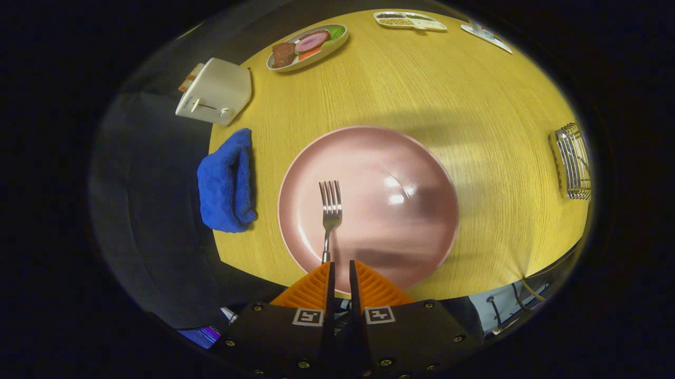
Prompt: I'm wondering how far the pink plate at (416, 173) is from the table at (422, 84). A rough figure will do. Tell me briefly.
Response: The distance is about 144 mm.

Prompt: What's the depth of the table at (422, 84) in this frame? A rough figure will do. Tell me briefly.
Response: It's roughly 157 mm from the lens.

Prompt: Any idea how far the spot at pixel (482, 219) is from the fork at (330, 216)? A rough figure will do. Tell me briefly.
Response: About 181 mm apart.

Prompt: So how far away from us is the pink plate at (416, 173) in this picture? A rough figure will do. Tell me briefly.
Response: 160 mm, roughly.

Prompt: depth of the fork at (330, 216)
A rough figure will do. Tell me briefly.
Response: 202 mm or so.

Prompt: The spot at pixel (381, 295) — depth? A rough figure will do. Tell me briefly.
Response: I'd estimate 86 mm.

